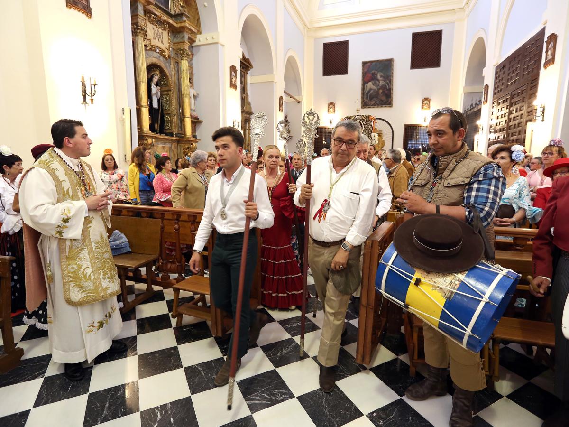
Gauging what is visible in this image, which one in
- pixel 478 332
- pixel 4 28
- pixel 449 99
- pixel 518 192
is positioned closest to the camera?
pixel 478 332

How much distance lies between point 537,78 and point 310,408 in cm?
815

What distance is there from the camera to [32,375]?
2346 mm

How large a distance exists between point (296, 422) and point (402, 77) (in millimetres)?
16370

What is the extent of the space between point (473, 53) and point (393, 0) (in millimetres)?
4612

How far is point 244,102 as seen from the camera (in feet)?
38.7

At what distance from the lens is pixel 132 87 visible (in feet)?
20.3

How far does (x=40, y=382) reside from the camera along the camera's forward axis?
227cm

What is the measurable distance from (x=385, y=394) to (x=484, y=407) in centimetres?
62

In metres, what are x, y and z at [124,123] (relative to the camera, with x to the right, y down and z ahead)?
(-3.03, -1.70, 5.93)

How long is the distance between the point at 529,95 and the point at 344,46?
10.5 metres

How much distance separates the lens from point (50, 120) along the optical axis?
4.61 meters

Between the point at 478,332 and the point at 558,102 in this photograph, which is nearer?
the point at 478,332

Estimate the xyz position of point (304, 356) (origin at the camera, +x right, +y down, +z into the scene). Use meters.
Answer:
(0.16, 1.18, 2.60)

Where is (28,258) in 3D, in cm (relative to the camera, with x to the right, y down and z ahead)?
(-184, 33, 225)

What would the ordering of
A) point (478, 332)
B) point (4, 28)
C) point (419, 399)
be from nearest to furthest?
point (478, 332) < point (419, 399) < point (4, 28)

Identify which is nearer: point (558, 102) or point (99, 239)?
point (99, 239)

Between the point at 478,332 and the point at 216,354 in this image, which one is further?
the point at 216,354

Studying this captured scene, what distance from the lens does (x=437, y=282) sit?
5.18 feet

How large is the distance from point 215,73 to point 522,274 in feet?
28.9

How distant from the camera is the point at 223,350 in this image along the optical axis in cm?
267

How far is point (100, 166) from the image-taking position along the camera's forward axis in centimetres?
554

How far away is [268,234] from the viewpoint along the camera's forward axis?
3.38 m
